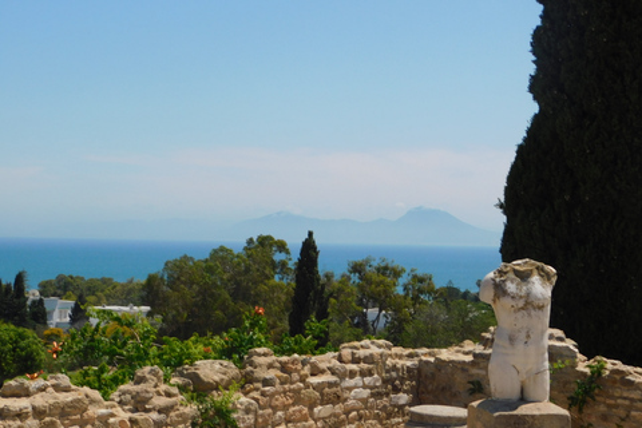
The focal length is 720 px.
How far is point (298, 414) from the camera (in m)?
8.711
